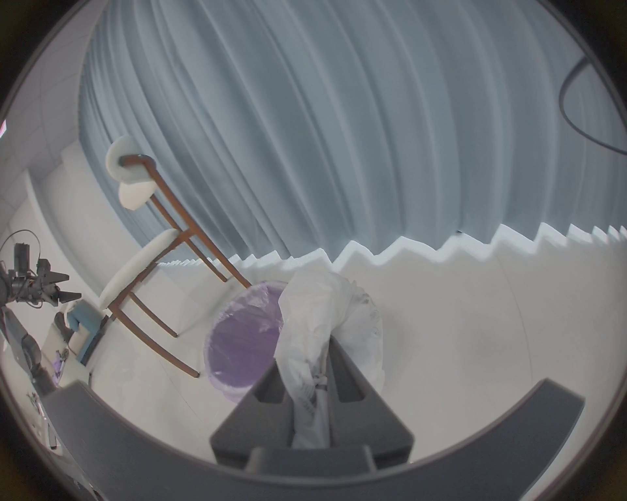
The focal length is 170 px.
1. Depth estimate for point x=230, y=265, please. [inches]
Approximately 24.2 inches.
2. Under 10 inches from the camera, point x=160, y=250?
Nope
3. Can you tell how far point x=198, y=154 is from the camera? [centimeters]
56.1 centimeters, roughly.
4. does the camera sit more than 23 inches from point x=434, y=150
Nope
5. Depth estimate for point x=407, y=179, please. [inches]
About 17.4 inches.
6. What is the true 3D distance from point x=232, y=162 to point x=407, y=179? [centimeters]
approx 58.3 centimeters
